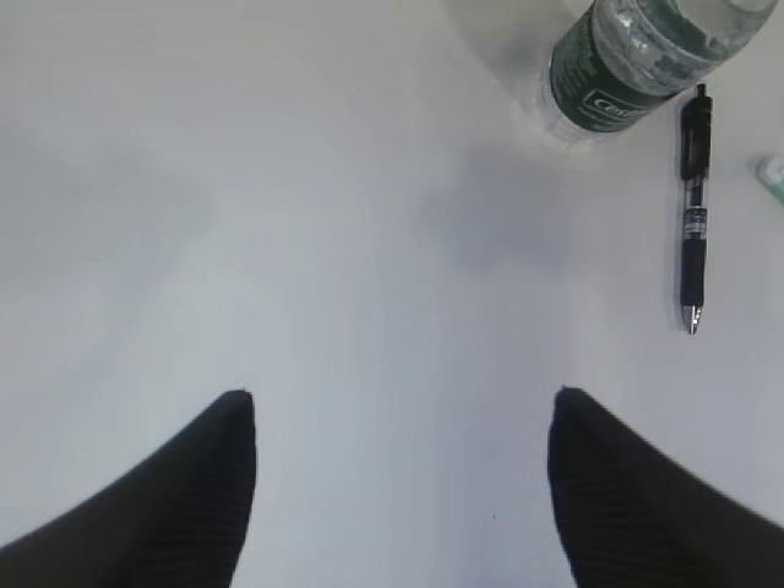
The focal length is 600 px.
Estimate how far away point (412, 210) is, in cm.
34.0
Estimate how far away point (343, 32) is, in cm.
34.5
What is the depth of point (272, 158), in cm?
33.5
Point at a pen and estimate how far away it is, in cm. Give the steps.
Position in the image: (695, 116)
Edges: (688, 330), (697, 88)
Size in pixels = sqrt((697 - 688)**2 + (330 - 88)**2) = 242 px
Actual size ~ 14.3 cm
Distance from the camera = focal length * actual size / size in pixels = 600 * 14.3 / 242 = 35.5 cm
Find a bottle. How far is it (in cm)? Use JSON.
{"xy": [632, 52], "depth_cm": 25.7}
